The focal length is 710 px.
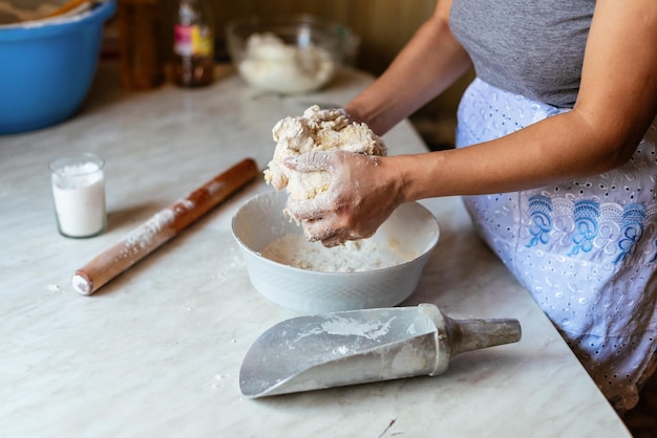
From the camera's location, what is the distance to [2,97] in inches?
62.8

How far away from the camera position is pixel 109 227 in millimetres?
1336

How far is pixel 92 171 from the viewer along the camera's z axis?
1.31 m

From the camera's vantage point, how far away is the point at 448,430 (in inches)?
35.4

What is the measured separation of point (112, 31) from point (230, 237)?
3.77ft

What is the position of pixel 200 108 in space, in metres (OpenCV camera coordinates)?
(-0.34, -0.30, 1.90)

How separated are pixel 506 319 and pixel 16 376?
68 cm

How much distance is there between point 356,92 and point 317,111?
953 millimetres

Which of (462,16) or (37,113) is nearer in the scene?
(462,16)

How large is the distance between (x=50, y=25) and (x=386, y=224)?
888mm

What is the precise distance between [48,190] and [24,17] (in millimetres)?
521

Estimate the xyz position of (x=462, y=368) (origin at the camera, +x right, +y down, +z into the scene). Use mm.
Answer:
(190, 213, 1009)

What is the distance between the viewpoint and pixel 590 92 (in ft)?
2.94

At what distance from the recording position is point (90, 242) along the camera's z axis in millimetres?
1283

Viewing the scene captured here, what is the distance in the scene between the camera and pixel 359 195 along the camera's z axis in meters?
0.96

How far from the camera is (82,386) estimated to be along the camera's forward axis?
944mm

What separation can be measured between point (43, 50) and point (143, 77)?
1.25 feet

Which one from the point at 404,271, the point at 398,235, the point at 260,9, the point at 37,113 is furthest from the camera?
the point at 260,9

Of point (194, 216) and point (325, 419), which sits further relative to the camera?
point (194, 216)

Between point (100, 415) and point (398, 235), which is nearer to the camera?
point (100, 415)

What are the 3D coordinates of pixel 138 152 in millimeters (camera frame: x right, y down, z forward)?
(-440, -154, 1638)

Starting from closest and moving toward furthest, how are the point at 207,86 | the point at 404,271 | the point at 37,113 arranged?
1. the point at 404,271
2. the point at 37,113
3. the point at 207,86

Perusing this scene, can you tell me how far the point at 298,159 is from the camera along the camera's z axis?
993 millimetres
